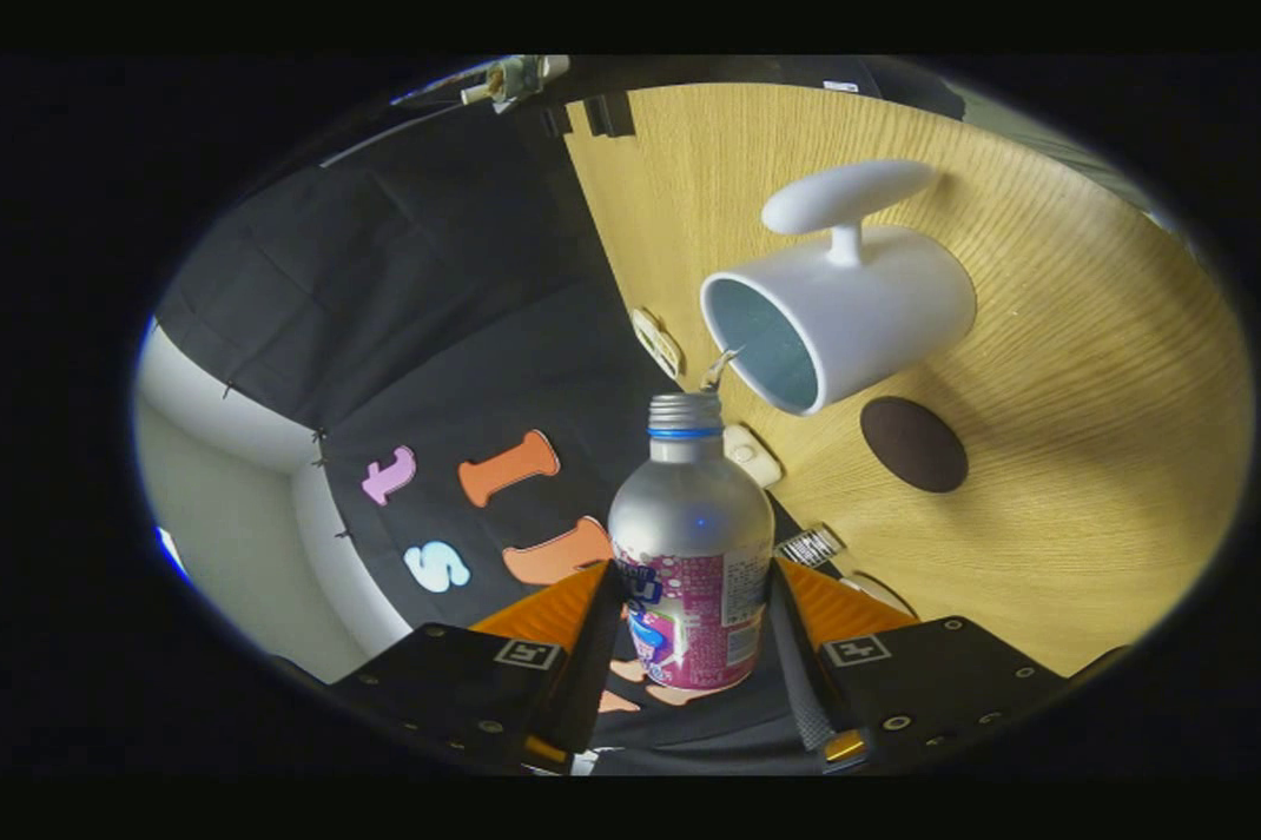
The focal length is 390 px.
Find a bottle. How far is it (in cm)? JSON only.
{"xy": [690, 511], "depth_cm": 11.5}
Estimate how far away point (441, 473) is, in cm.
75.9
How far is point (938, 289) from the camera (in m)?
0.091
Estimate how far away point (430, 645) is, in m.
0.067
